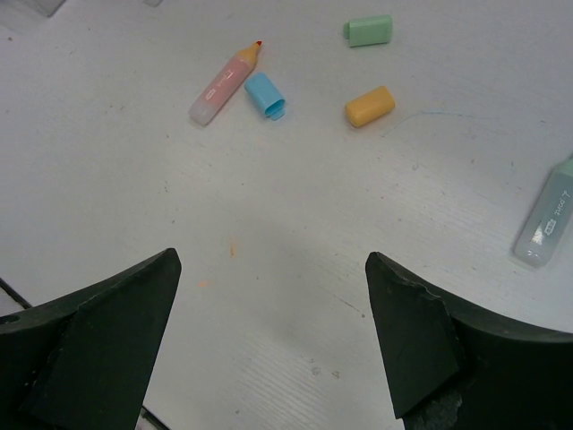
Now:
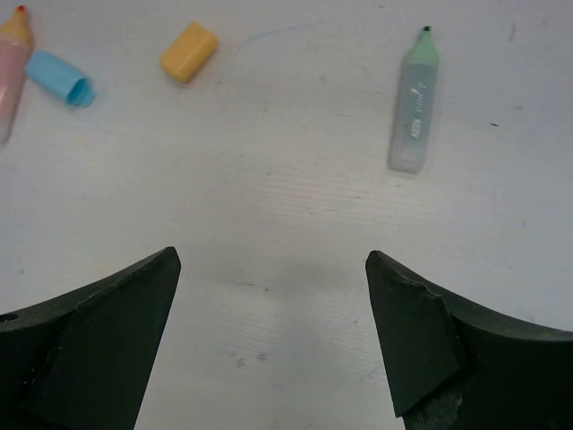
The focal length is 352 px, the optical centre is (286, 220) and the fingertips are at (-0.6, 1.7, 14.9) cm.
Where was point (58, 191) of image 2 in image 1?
[226, 172]
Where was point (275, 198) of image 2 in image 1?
[398, 241]
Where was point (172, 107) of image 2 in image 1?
[339, 141]
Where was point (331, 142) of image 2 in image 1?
[464, 214]
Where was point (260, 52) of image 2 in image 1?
[426, 124]
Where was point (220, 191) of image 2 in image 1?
[353, 219]
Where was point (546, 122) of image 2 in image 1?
out of view
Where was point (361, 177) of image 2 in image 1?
[482, 253]
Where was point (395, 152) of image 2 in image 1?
[522, 242]
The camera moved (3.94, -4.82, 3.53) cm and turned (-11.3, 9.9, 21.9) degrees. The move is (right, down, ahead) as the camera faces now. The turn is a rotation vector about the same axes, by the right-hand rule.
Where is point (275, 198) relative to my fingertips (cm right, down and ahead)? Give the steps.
In image 1: (398, 241)
Lens distortion: small
Corrected for the turn = (398, 241) rotated by (11.3, -9.9, -21.9) degrees = (323, 142)
Parallax in y = 142 − 198 = -56 px
Pixels from centre = 142 − 220 = -78 px
Depth = (focal length × move down − pixels from centre × move ahead) ÷ parallax = (352 × (-4.82) − (-78) × 3.53) ÷ (-56) = (-1696.64 − (-275.34)) ÷ (-56) = -1421.3 ÷ (-56) = 25.4 cm
Right of the camera = (x − centre x) × depth ÷ focal length = (275 − 286) × 25.4 ÷ 352 = -0.8 cm
Down from the camera = (y − centre y) × depth ÷ focal length = (198 − 220) × 25.4 ÷ 352 = -1.6 cm
From the fingertips = (right, down, depth) − fingertips = (-0.8, -1.6, 25.4) − (-0.6, 1.7, 14.9) = (-0.2, -3.3, 10.5) cm
Between the fingers? no
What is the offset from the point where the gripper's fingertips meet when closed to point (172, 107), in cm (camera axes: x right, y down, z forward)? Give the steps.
In image 1: (339, 141)
Lens distortion: small
Corrected for the turn = (339, 141) rotated by (11.3, -9.9, -21.9) degrees = (231, 62)
Parallax in x = 231 − 172 = 59 px
Pixels from centre = 231 − 286 = -55 px
Depth = (focal length × move right − pixels from centre × move ahead) ÷ parallax = (352 × 3.94 − (-55) × 3.53) ÷ 59 = (1386.88 − (-194.15)) ÷ 59 = 1581.03 ÷ 59 = 26.8 cm
Right of the camera ≈ -8.8 cm
Down from the camera ≈ -8.7 cm
From the fingertips = (right, down, depth) − fingertips = (-8.8, -8.7, 26.8) − (-0.6, 1.7, 14.9) = (-8.2, -10.4, 11.9) cm
Between the fingers? no
